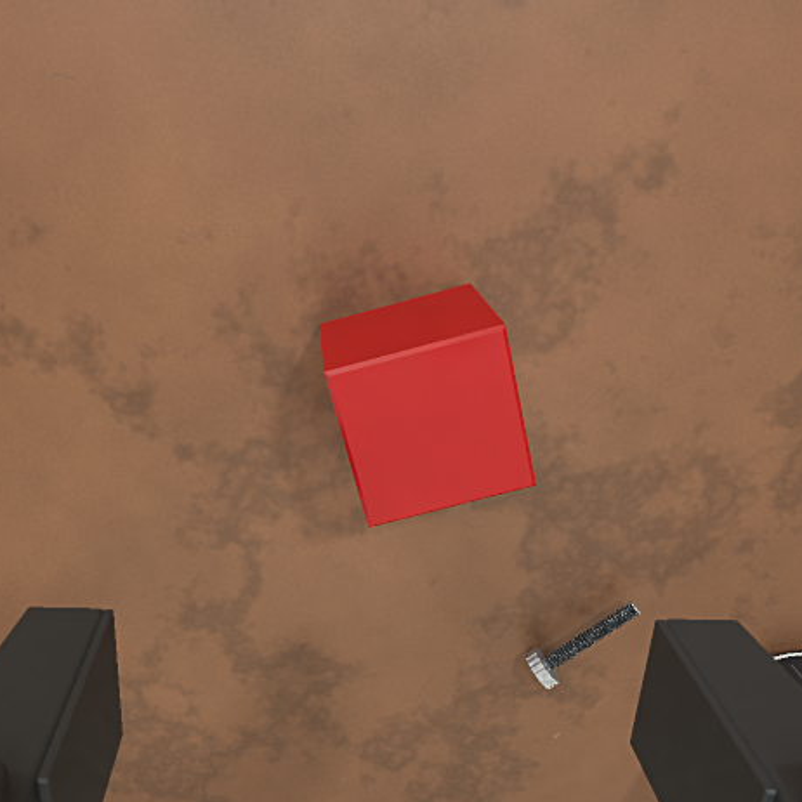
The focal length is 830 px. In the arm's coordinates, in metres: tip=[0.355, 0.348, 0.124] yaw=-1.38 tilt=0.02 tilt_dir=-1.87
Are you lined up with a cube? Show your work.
Cube: at (427, 403)
Going straight down, the gripper lands at: (343, 413)
Offset right in the image ≈ 0.018 m
Offset up in the image ≈ 0.003 m
Image right, in the arm's axes = (cos(yaw), sin(yaw)) = (cos(-1.38), sin(-1.38)) = (0.190, -0.982)
Image up, in the arm's axes = (-sin(yaw), cos(yaw)) = (0.982, 0.190)
Move = offset right * image right + offset up * image up = 0.018 * (0.190, -0.982) + 0.003 * (0.982, 0.190) = (0.006, -0.017) m
Goal = tip + move = (0.355, 0.348) + (0.006, -0.017) = (0.361, 0.331) m
Length of the move = sqrt(0.006^2 + (-0.017)^2) = 0.018 m
Lined up (within 0.02 m)? 0.018 < 0.02, so yes
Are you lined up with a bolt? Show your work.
Bolt: at (577, 646)
Going straight down, the gripper lands at: (343, 413)
Offset right in the image ≈ 0.074 m
Offset up in the image ≈ -0.087 m
Image right, in the arm's axes = (cos(yaw), sin(yaw)) = (cos(-1.38), sin(-1.38)) = (0.190, -0.982)
Image up, in the arm's axes = (-sin(yaw), cos(yaw)) = (0.982, 0.190)
Move = offset right * image right + offset up * image up = 0.074 * (0.190, -0.982) + (-0.087) * (0.982, 0.190) = (-0.071, -0.089) m
Goal = tip + move = (0.355, 0.348) + (-0.071, -0.089) = (0.284, 0.259) m
Length of the move = sqrt((-0.071)^2 + (-0.089)^2) = 0.114 m
Lined up (within 0.02 m)? 0.114 >= 0.02, so no
